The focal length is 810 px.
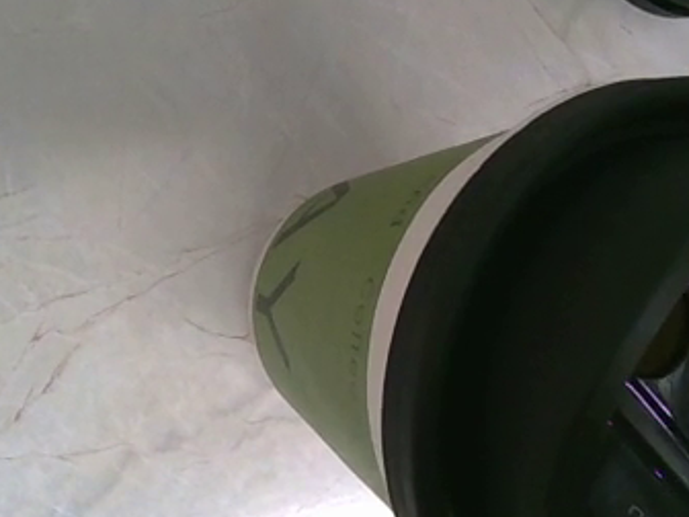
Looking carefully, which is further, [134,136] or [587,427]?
[134,136]

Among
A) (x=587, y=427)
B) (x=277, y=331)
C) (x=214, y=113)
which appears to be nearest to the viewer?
(x=587, y=427)

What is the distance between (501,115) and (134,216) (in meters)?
0.108

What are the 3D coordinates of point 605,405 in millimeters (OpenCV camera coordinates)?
(28, 16, 85)

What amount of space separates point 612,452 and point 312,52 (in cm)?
14.3

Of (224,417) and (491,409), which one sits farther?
(224,417)

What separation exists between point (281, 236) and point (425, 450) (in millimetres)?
107

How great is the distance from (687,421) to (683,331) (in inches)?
0.47

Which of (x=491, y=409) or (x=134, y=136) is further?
(x=134, y=136)

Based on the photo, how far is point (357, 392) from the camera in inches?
4.59

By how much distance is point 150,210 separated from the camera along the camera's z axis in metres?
0.195

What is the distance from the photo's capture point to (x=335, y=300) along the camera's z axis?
134 millimetres

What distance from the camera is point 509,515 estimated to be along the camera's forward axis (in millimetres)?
93

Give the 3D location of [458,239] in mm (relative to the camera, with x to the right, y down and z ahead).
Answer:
(14, -2, 97)

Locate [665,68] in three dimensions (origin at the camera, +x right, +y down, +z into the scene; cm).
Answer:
(10.4, -6.2, 25.8)

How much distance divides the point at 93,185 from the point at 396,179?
0.079 metres

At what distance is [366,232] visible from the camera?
5.28 inches

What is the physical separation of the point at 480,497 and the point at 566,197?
3.8 cm

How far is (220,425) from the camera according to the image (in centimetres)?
20.5

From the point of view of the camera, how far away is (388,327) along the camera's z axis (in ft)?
0.346

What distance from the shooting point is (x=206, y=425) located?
203 millimetres

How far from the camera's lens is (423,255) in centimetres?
10.2

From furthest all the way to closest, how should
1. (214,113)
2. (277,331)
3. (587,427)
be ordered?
1. (214,113)
2. (277,331)
3. (587,427)
